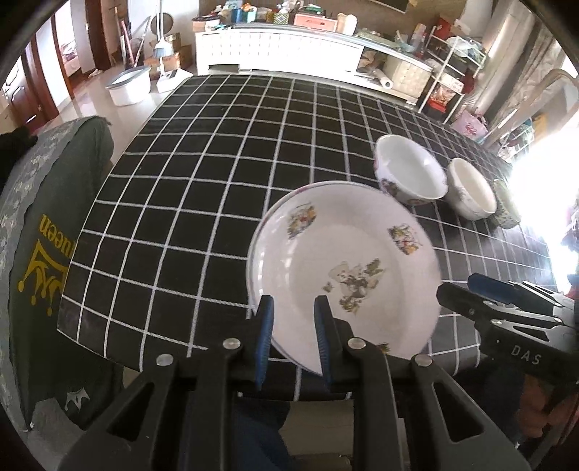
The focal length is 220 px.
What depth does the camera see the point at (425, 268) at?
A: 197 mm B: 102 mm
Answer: A
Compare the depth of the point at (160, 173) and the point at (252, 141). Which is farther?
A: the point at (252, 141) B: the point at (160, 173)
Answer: A
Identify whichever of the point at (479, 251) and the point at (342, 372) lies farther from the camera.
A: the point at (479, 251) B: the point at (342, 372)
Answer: A
